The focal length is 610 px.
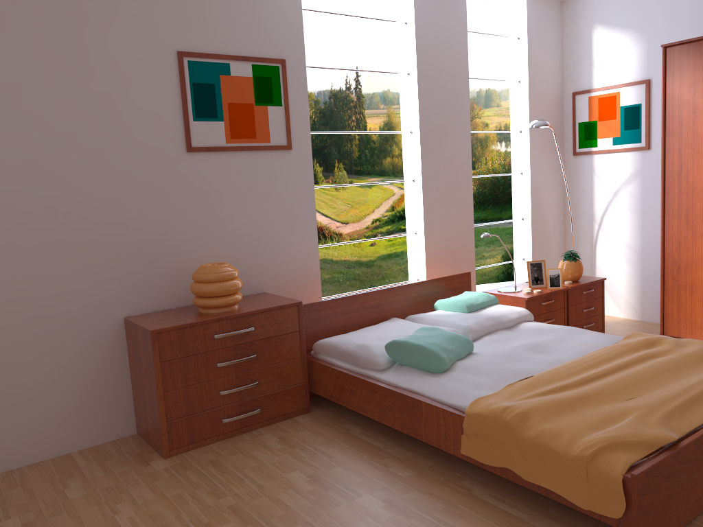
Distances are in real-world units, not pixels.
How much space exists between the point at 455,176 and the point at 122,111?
2.36m

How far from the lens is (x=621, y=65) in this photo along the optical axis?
4.68 metres

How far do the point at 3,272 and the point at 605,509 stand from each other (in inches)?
104

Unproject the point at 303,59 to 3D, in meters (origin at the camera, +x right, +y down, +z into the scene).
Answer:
(-0.29, -1.21, 3.60)

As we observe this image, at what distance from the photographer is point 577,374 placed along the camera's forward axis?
2.67 m

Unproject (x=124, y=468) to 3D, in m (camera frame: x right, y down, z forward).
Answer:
(-1.04, 0.94, 2.78)

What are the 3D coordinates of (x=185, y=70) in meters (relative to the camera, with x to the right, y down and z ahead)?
(-0.87, -1.01, 3.19)

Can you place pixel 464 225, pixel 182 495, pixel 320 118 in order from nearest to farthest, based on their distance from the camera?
pixel 182 495
pixel 464 225
pixel 320 118

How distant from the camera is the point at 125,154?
3.04 m

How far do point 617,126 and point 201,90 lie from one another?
326 centimetres

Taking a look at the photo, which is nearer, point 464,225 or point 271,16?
point 271,16

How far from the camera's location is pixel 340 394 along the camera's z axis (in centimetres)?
313

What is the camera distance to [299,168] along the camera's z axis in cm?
364

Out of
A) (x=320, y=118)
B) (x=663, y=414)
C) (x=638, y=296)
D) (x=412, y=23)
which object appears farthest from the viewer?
(x=320, y=118)

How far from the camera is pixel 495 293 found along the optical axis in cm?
410

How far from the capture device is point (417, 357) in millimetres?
2920

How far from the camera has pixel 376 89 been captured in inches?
250

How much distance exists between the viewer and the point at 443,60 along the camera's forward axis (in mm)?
4270

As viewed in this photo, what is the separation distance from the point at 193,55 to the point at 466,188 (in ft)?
7.20

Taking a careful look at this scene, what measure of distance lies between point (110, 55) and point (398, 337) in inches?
80.2

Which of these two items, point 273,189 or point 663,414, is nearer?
point 663,414

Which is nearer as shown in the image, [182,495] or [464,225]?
[182,495]

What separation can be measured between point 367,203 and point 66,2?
394cm
